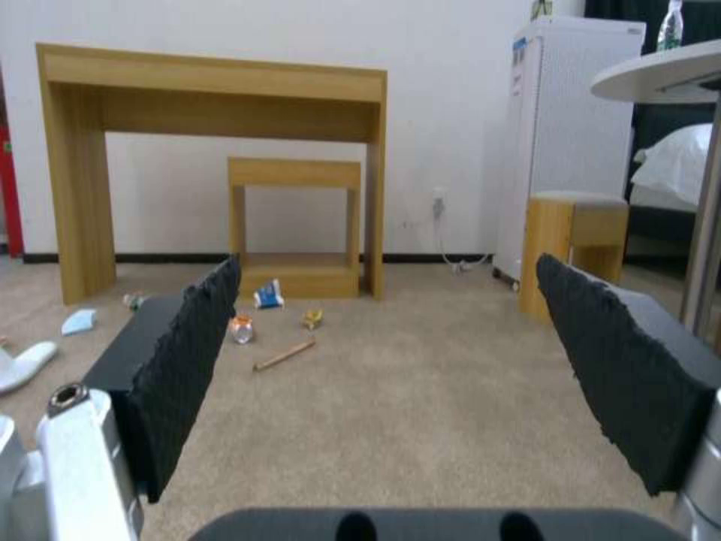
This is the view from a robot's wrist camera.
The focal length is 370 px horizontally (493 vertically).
**Question:** Depth to the spot at pixel (37, 327), please. [m]
**Answer:** 1.31 m.

**Question:** Find the difference in distance from the camera, the spot at pixel (126, 129) versus the spot at pixel (472, 415). [m]
**Answer:** 0.80 m.

**Question:** Is the spot at pixel (433, 459) farther from the camera than the spot at pixel (606, 143), or is it the other way around?
**Answer:** The spot at pixel (606, 143).

**Question:** Who is nearer to the camera, the spot at pixel (655, 235) or the spot at pixel (296, 480)?
**Answer:** The spot at pixel (296, 480).

